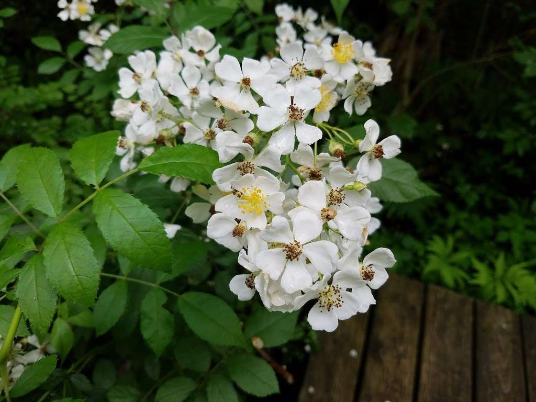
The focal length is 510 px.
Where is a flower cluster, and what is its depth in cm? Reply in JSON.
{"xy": [254, 148], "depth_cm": 17.9}
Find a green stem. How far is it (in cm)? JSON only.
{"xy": [140, 282], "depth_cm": 21.8}
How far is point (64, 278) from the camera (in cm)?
15.6
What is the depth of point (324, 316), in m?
0.17
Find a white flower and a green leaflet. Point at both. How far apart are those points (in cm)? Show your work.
White flower: at (296, 251), depth ≈ 16.3 cm
Green leaflet: at (183, 162), depth ≈ 16.9 cm
Difference across the image ≈ 4.7 cm
Depth difference = 16.9 - 16.3 = 0.6 cm
Total distance = √(difference across the image² + depth difference²) = √(4.7² + 0.6²) = 4.7 cm
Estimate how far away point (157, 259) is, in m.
0.16
